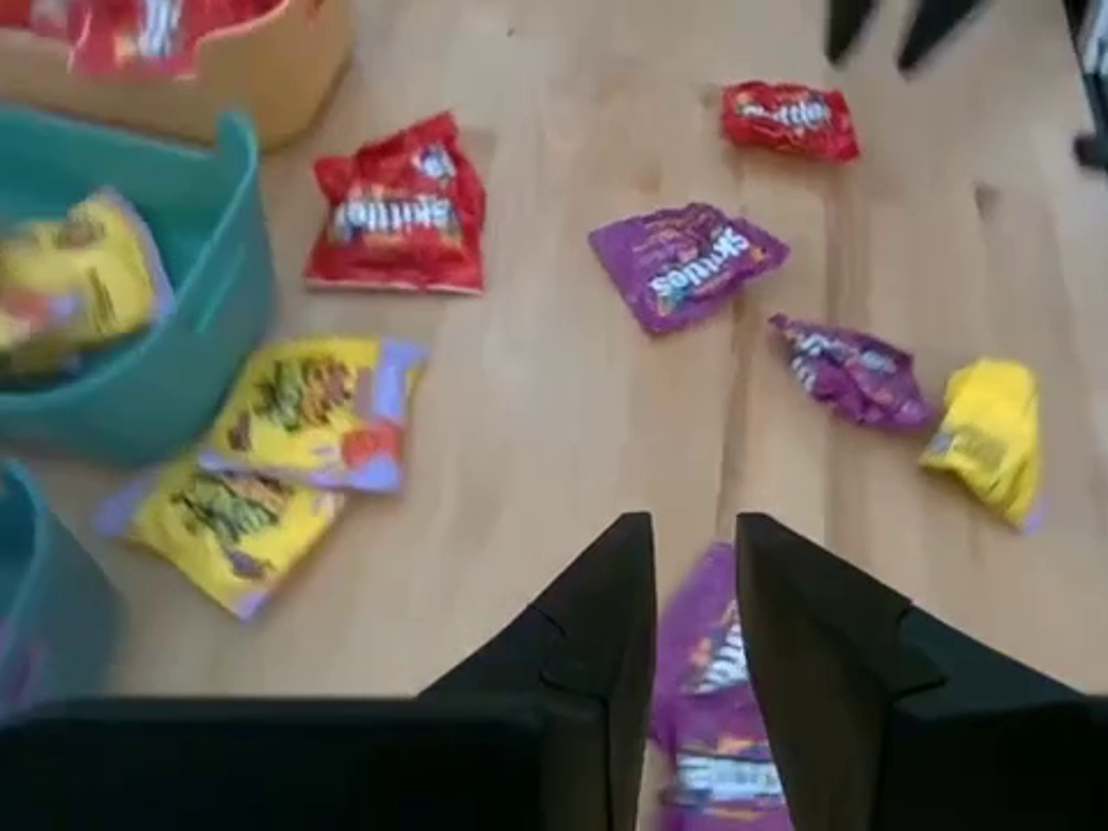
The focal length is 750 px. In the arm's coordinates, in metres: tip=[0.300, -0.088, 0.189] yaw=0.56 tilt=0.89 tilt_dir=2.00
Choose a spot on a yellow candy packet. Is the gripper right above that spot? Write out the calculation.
Yellow candy packet: pixel (982, 448)
Going straight down, the gripper lands at: (579, 740)
Error right in the image ≈ 0.174 m
Error up in the image ≈ 0.120 m
Image right, in the arm's axes = (cos(yaw), sin(yaw)) = (cos(0.56), sin(0.56)) = (0.847, 0.531)
Image up, in the arm's axes = (-sin(yaw), cos(yaw)) = (-0.531, 0.847)
Move = error right × image right + error up × image up = 0.174 × (0.847, 0.531) + 0.120 × (-0.531, 0.847) = (0.084, 0.194) m
Target = tip + move = (0.300, -0.088) + (0.084, 0.194) = (0.384, 0.106) m
Distance to move = √(0.084² + 0.194²) = 0.211 m
Lined up (within 0.02 m)? 0.211 ≥ 0.02, so no
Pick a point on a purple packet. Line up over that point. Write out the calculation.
Purple packet: pixel (855, 370)
Going straight down, the gripper lands at: (579, 740)
Error right in the image ≈ 0.124 m
Error up in the image ≈ 0.162 m
Image right, in the arm's axes = (cos(yaw), sin(yaw)) = (cos(0.56), sin(0.56)) = (0.847, 0.531)
Image up, in the arm's axes = (-sin(yaw), cos(yaw)) = (-0.531, 0.847)
Move = error right × image right + error up × image up = 0.124 × (0.847, 0.531) + 0.162 × (-0.531, 0.847) = (0.019, 0.203) m
Target = tip + move = (0.300, -0.088) + (0.019, 0.203) = (0.319, 0.115) m
Distance to move = √(0.019² + 0.203²) = 0.204 m
Lined up to begin with (within 0.02 m)? 0.204 ≥ 0.02, so no
